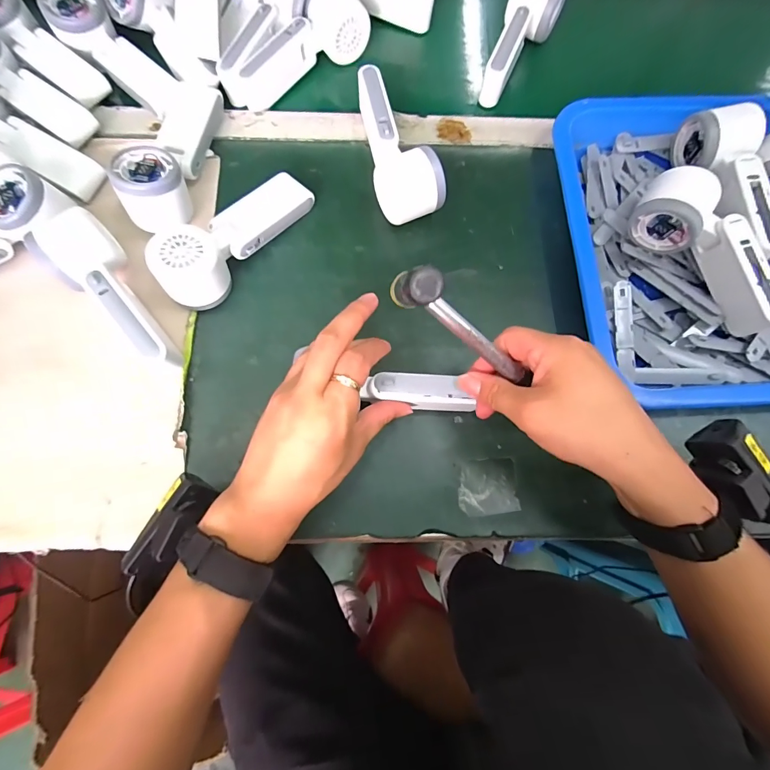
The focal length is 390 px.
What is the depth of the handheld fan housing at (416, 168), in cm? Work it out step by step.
Opposite edges: (373, 65), (412, 220)
Actual size: about 16.1 cm
Size in the image = sqrt((412 - 373)^2 + (220 - 65)^2) = 160 px
Depth = focal length * actual size / size in the image = 390 * 16.1 / 160 = 39.2 cm
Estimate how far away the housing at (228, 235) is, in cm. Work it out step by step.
Opposite edges: (287, 172), (168, 296)
Actual size: about 16.0 cm
Size in the image = sqrt((287 - 168)^2 + (296 - 172)^2) = 172 px
Depth = focal length * actual size / size in the image = 390 * 16.0 / 172 = 36.3 cm
